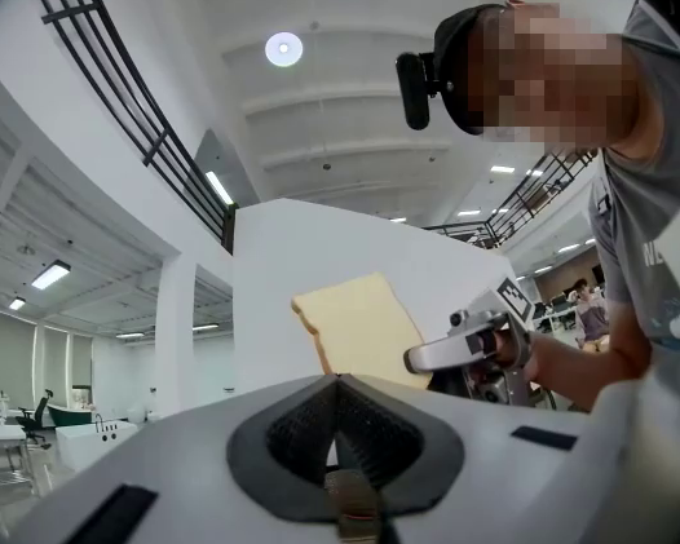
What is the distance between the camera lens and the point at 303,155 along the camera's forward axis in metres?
4.976

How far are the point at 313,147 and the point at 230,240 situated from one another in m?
3.751

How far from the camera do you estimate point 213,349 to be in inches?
180.08

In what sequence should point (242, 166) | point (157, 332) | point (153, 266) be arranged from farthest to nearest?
point (242, 166), point (153, 266), point (157, 332)

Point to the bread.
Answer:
[361,330]

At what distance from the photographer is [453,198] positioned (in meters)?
6.661

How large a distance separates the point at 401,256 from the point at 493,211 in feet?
27.576

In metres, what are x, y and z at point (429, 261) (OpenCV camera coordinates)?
(1.238, -0.149, 2.573)

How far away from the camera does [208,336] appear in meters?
4.684

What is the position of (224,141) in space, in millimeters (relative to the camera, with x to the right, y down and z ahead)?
(-2062, -2405, 2848)

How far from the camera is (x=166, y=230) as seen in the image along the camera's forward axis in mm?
1285

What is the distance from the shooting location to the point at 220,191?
445.8 cm

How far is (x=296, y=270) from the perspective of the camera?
2.487 m

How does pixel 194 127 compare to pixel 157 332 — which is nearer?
pixel 157 332

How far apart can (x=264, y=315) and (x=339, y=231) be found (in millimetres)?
1515

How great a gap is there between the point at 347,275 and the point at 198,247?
5.737 feet

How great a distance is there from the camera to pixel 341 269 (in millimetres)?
2501
